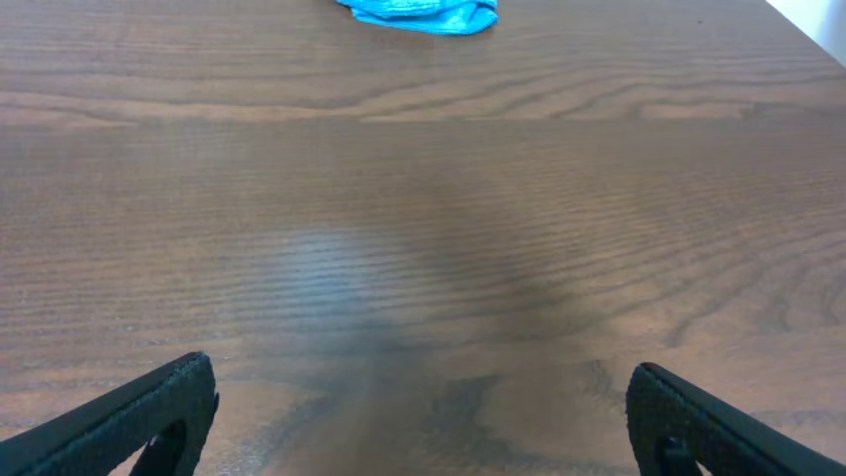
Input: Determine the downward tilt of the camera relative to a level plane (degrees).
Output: 55°
